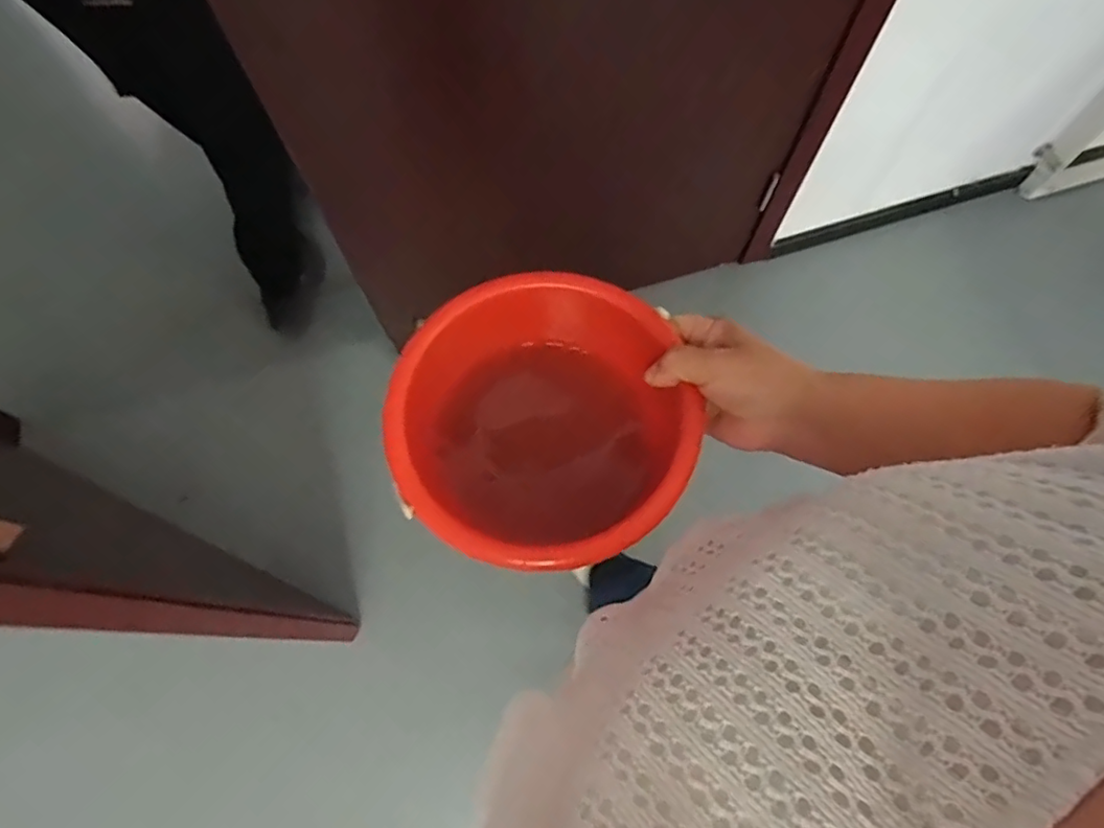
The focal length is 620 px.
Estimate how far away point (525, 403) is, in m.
0.380
